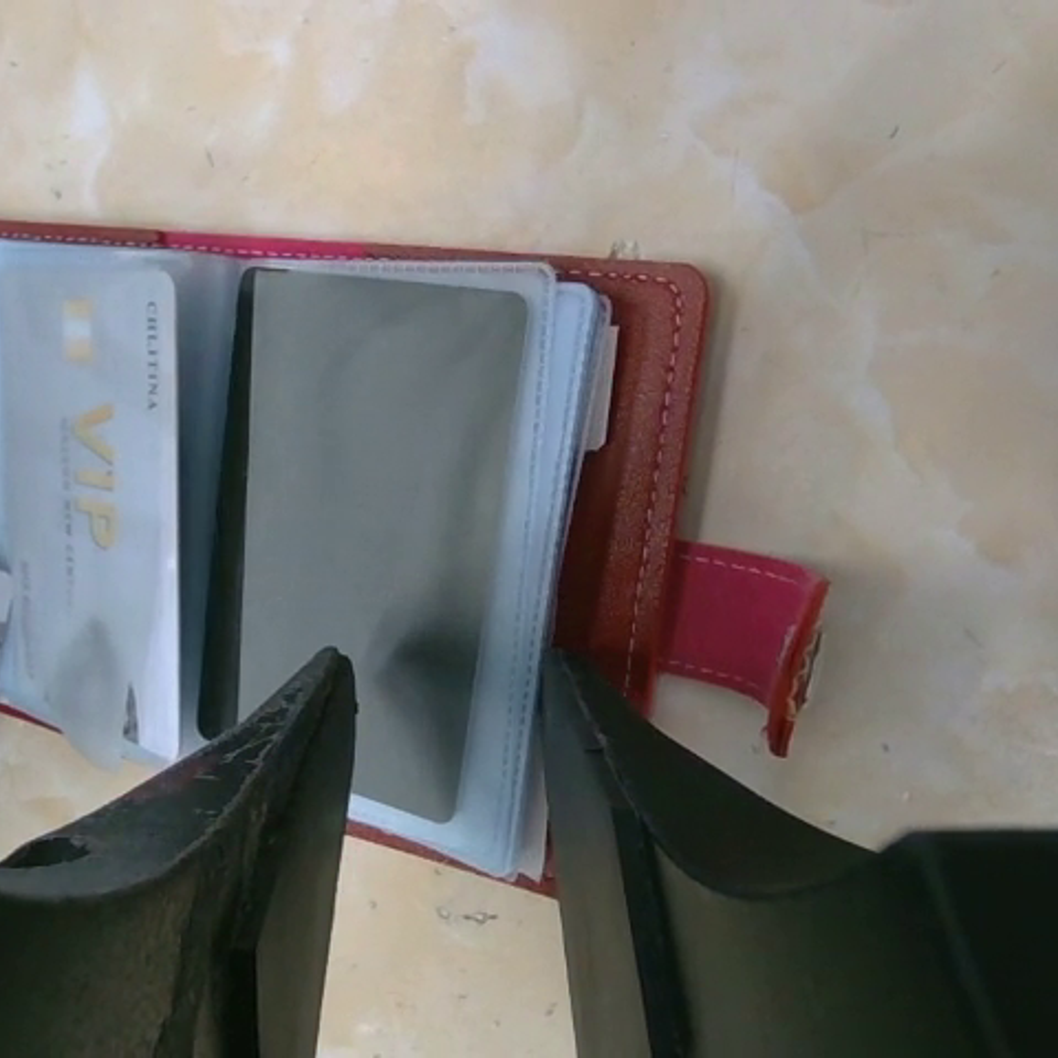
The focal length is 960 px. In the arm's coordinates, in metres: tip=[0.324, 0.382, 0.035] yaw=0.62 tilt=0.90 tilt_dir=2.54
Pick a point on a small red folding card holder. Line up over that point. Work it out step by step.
Small red folding card holder: at (699, 611)
Going straight down, the gripper lands at: (458, 663)
Gap right in the image ≈ 0.036 m
Gap up in the image ≈ 0.010 m
Image right, in the arm's axes = (cos(yaw), sin(yaw)) = (cos(0.62), sin(0.62)) = (0.814, 0.581)
Image up, in the arm's axes = (-sin(yaw), cos(yaw)) = (-0.581, 0.814)
Move = gap right × image right + gap up × image up = 0.036 × (0.814, 0.581) + 0.010 × (-0.581, 0.814) = (0.023, 0.029) m
Target = tip + move = (0.324, 0.382) + (0.023, 0.029) = (0.347, 0.411) m
Length of the move = √(0.023² + 0.029²) = 0.037 m
Lined up before the move (within 0.02 m)? 0.037 ≥ 0.02, so no
